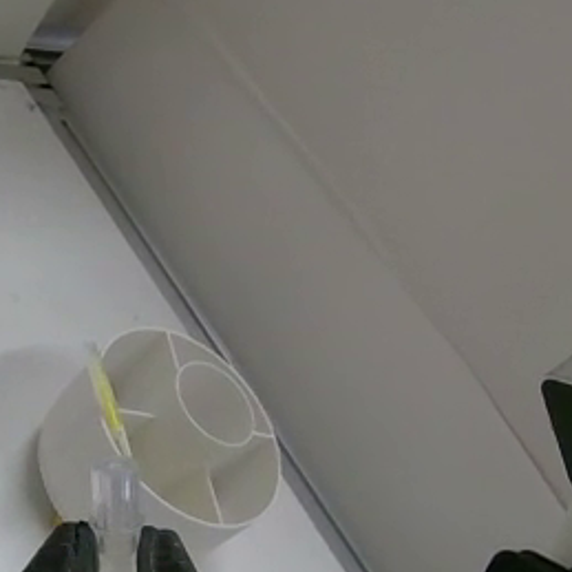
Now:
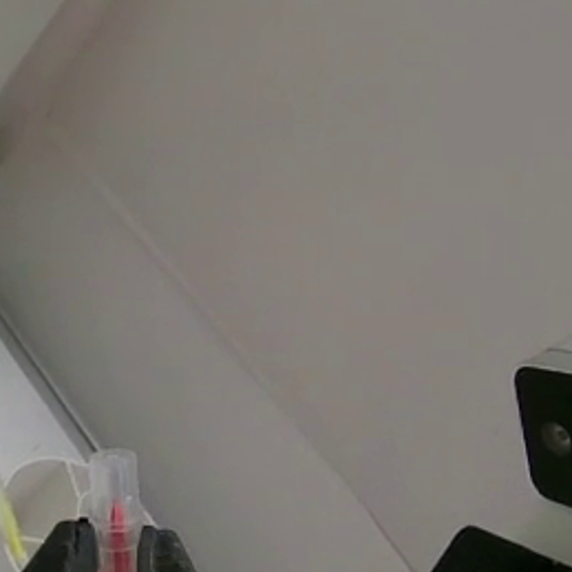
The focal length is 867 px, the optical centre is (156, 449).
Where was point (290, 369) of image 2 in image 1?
[409, 237]
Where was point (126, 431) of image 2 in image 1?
[231, 303]
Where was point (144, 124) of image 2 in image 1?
out of view
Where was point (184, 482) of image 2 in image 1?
[290, 357]
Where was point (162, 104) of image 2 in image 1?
out of view
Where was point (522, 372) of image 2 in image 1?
moved
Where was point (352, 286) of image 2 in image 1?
[485, 143]
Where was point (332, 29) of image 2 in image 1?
out of view
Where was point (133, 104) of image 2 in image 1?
out of view
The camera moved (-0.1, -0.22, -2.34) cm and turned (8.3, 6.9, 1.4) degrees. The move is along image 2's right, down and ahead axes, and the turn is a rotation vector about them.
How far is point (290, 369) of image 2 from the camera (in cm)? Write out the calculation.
Same point in image 1: (409, 237)
Lens distortion: small
Without the rotation = (409, 237) rotated by (-8.3, -6.9, -1.4) degrees = (291, 366)
Parallax in y = 366 - 369 = -3 px, too small to triangulate
Depth: about 78.9 cm
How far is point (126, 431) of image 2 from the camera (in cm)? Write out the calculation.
Same point in image 1: (231, 303)
Lens distortion: small
Without the rotation = (231, 303) rotated by (-8.3, -6.9, -1.4) degrees = (124, 430)
Parallax in x = 124 - 126 = -2 px, too small to triangulate
Depth: about 86.9 cm
